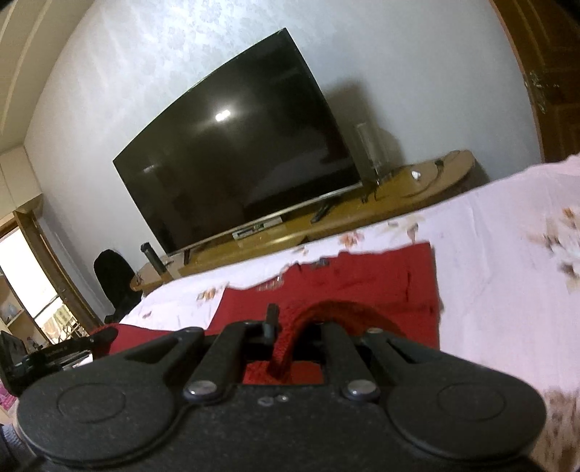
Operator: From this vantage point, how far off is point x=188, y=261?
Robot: 141.8 centimetres
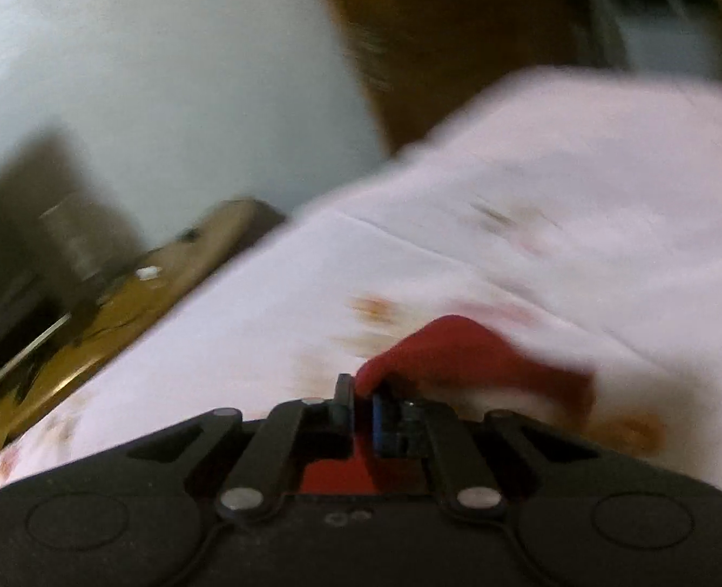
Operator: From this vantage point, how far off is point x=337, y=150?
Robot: 116.7 centimetres
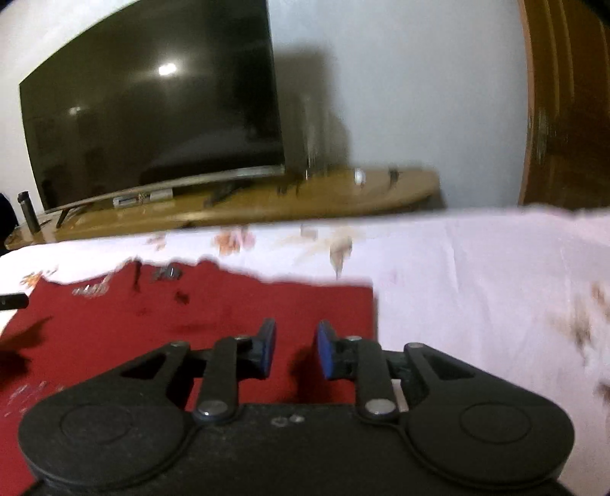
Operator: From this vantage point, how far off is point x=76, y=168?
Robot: 83.4 centimetres
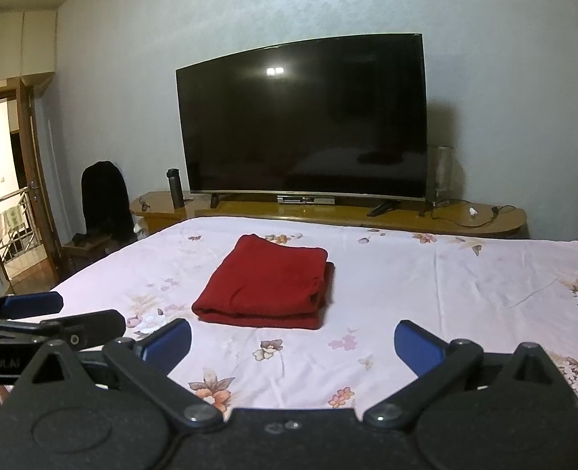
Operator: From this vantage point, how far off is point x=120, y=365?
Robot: 6.9 centimetres
